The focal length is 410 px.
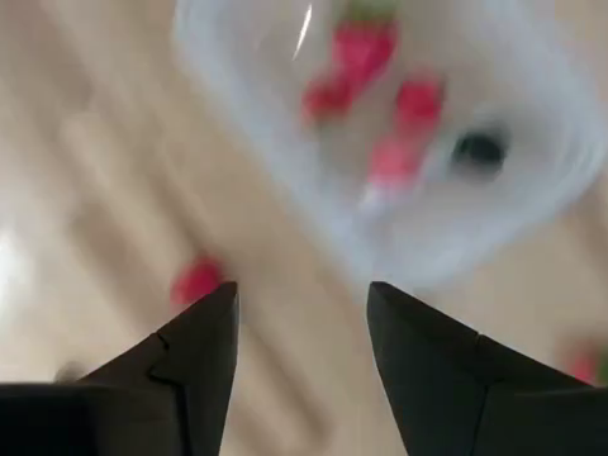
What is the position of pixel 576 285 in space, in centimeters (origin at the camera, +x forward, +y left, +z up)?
(24.5, -15.6, -3.3)

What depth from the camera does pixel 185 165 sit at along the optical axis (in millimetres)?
255

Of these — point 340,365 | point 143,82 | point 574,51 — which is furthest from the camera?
point 340,365

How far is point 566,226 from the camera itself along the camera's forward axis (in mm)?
237

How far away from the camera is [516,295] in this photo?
25.1 centimetres

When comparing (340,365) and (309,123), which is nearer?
(309,123)

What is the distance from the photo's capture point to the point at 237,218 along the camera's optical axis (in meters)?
0.260

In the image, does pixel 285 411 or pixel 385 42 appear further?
pixel 285 411

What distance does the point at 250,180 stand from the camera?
9.93 inches

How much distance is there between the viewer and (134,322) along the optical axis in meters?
0.293

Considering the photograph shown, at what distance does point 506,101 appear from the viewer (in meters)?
0.223

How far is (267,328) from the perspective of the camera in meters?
0.278

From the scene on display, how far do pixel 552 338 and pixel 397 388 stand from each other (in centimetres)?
21.1

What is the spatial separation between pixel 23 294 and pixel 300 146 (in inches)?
9.56

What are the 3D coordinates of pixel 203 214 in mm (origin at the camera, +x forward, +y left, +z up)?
(262, 66, 9)

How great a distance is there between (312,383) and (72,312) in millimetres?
186

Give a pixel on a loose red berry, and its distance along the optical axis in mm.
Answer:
(198,279), 261 mm

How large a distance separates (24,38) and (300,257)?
224 mm
